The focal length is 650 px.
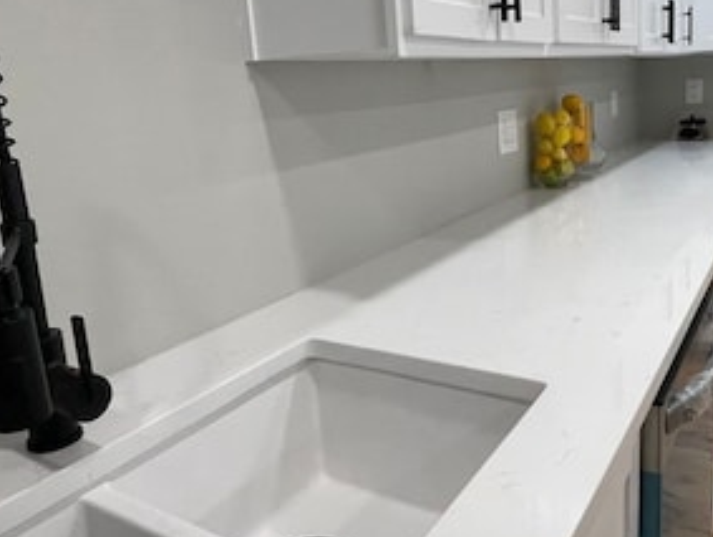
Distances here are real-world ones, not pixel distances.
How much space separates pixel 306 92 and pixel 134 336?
1.67ft

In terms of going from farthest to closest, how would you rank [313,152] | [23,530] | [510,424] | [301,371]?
[313,152], [301,371], [510,424], [23,530]

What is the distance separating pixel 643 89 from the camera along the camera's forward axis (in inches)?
126

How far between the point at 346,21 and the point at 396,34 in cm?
9

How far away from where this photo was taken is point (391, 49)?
0.92 meters

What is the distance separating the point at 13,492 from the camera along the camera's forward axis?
0.69m

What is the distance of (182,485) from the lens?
84 centimetres

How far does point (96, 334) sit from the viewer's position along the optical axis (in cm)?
90

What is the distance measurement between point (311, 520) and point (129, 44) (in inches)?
27.2

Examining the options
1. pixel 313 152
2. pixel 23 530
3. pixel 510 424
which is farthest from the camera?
pixel 313 152

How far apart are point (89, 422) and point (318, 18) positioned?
626 mm

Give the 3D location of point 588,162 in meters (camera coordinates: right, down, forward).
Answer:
(0.82, -0.38, 2.19)

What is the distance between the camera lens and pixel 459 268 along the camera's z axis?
1.27 meters

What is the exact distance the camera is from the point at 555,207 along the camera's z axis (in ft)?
5.74

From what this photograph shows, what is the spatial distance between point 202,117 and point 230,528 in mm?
573

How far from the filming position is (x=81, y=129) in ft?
2.76

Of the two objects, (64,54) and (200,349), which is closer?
(64,54)

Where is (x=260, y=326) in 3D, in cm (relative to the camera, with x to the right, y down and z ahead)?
(-14, 8, 106)

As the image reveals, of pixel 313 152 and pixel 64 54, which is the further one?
pixel 313 152

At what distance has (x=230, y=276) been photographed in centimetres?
107

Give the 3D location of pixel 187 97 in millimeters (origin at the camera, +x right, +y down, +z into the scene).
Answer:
(-243, -257, 964)

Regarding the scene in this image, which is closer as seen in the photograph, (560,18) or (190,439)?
(190,439)

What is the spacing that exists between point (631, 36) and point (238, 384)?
1.62 meters
